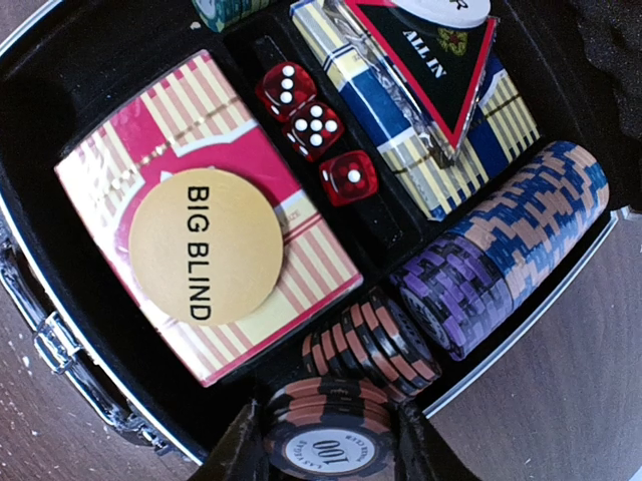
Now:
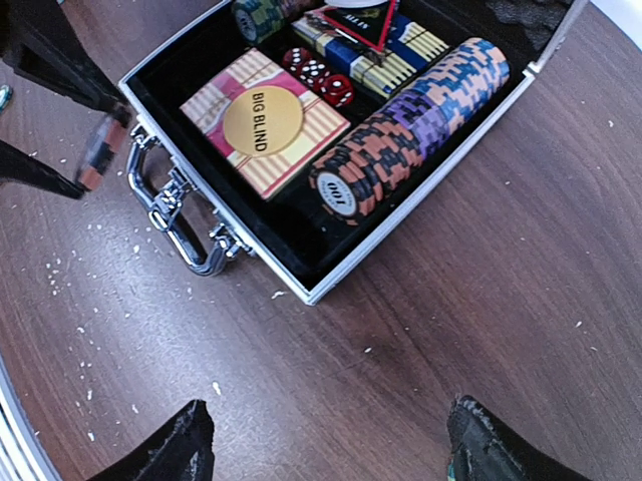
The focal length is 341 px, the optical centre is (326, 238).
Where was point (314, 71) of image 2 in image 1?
[316, 135]
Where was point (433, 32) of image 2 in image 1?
[526, 100]
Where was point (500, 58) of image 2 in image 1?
[603, 202]
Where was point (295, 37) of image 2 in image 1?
[293, 36]
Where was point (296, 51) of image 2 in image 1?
[288, 74]
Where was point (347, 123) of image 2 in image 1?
[358, 279]
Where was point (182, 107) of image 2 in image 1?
[59, 169]
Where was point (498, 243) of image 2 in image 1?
[487, 402]
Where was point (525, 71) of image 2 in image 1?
[614, 212]
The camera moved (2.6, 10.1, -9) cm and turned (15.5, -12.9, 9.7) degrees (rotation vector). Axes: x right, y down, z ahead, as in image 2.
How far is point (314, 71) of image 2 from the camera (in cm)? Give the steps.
In image 1: (316, 135)
Lens distortion: too large to triangulate
Depth: about 20.0 cm
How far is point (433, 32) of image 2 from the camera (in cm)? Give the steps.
In image 1: (526, 100)
Lens distortion: too large to triangulate
Depth: about 20.1 cm
